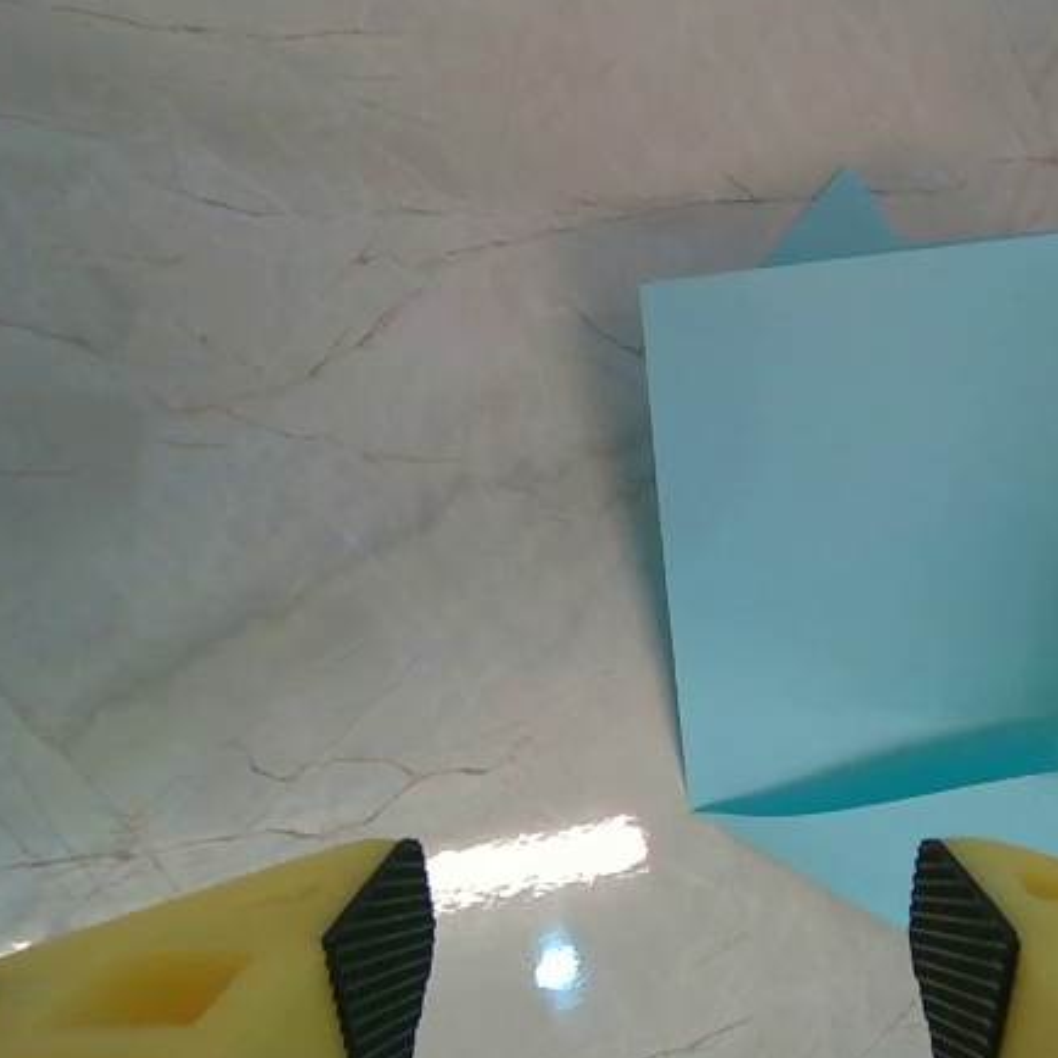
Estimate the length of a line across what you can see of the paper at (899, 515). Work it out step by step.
Actual span ≈ 13.4 cm
Edges: (892, 229), (909, 874)
Span in the image = √((909 - 892)² + (874 - 229)²) = 645 px
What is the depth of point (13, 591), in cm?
11.9
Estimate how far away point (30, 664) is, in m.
0.121
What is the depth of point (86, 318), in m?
0.122
